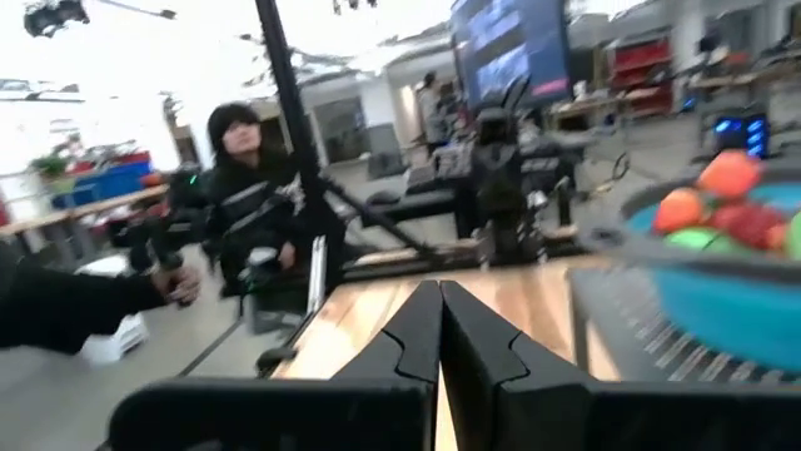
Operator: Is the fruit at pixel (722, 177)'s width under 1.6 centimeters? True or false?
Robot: False
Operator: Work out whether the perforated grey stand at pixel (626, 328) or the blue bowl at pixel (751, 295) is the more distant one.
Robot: The perforated grey stand sits farther back.
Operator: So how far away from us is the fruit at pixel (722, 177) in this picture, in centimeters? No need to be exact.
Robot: That's 27 centimeters.
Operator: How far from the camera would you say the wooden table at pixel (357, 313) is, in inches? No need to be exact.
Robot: Around 28 inches.
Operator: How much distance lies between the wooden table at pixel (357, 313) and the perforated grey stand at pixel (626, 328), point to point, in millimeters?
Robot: Roughly 495 millimeters.
